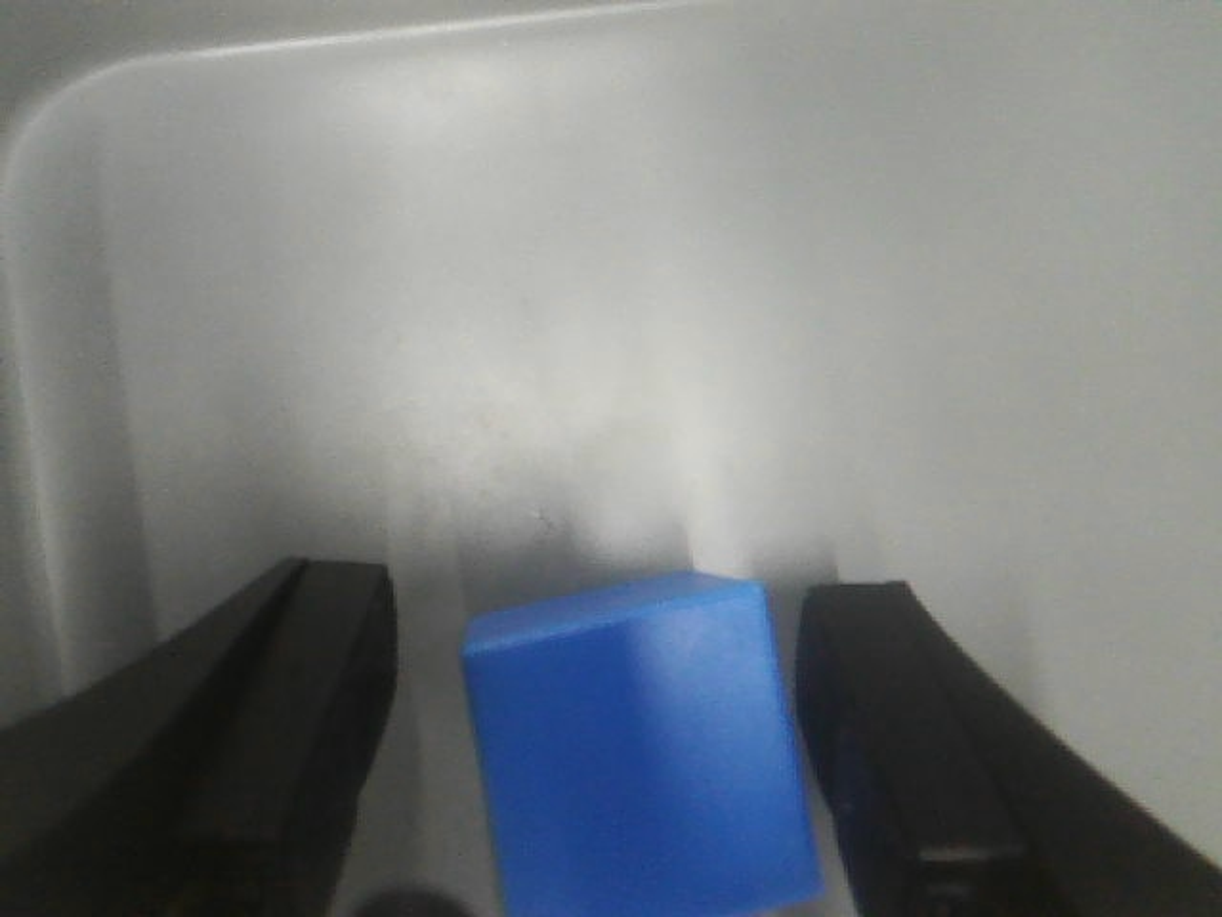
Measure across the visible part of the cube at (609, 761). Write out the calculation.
Real size ≈ 3.5 cm
Edge pixels: (483, 783), (792, 730)
Size in pixels = √((792 − 483)² + (783 − 730)²) = 314 px
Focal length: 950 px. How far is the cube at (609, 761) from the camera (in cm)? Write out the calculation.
Distance from the camera = focal length × real size ÷ size in pixels = 950 × 3.5 ÷ 314 = 10.6 cm
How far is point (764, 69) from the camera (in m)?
0.143
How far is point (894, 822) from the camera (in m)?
0.078
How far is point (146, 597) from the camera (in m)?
0.127
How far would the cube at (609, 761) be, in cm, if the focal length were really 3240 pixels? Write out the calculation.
Distance from the camera = focal length × real size ÷ size in pixels = 3240 × 3.5 ÷ 314 = 36.1 cm
